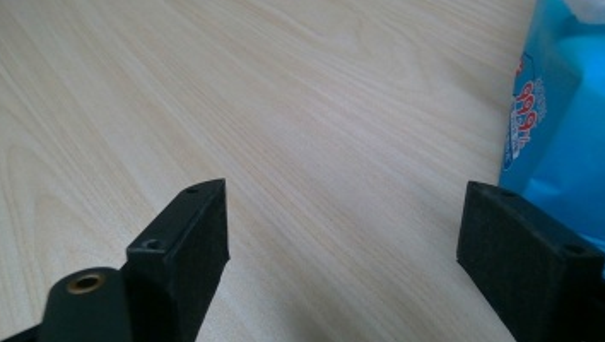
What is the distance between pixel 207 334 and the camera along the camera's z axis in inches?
4.99

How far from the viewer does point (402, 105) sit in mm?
172

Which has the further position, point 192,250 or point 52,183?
point 52,183

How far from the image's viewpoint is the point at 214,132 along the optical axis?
0.583 ft

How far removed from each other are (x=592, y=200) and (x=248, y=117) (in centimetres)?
13.7

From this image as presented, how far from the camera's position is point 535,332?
0.068 meters

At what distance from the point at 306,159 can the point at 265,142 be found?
0.072 feet

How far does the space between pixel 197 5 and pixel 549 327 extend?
24.7 cm

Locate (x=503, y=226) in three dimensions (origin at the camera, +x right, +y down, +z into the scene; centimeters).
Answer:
(4.3, 1.2, 7.9)

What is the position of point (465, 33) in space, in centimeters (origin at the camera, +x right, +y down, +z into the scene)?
(8.5, -7.2, 19.3)

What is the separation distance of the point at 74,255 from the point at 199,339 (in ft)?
0.219

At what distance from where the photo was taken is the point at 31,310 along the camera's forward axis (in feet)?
0.459

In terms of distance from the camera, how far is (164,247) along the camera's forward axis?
6.6cm

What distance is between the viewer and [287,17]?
22.0cm

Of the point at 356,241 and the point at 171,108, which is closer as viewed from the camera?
the point at 356,241

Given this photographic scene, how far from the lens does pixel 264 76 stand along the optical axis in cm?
19.5

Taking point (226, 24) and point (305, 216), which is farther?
point (226, 24)
